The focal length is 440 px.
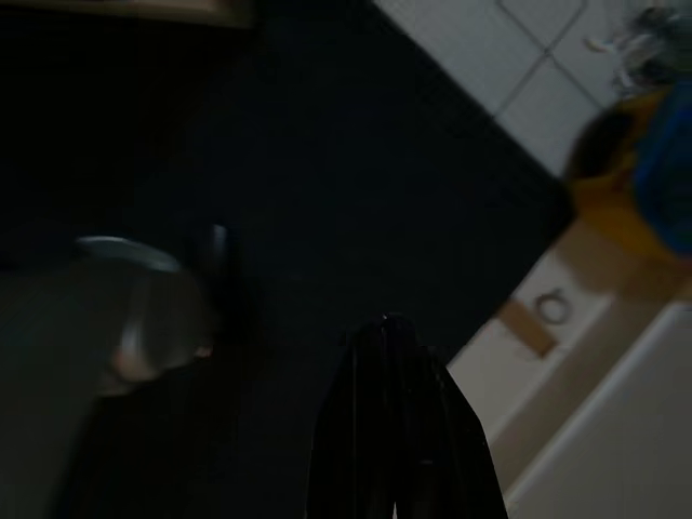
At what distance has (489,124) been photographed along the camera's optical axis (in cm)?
65.0

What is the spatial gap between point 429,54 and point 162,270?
0.508 m

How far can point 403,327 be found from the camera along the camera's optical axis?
9.6cm

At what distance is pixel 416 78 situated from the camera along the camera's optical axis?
2.064 ft

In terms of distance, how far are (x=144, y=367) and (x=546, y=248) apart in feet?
1.945

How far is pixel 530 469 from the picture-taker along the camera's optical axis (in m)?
0.578

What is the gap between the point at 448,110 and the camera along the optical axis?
0.641m

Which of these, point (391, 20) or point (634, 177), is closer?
point (634, 177)

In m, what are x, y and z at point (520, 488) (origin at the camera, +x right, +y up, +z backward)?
(0.228, -0.306, -0.572)

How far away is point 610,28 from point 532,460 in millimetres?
622

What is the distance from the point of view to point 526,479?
0.574 m

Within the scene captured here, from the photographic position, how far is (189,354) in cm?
32.1

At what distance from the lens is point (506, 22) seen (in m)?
0.633

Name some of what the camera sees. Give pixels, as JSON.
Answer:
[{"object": "dark mat", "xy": [357, 140]}]

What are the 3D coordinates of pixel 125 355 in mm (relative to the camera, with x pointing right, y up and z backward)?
(-130, -60, -258)

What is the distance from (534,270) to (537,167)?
15.8cm
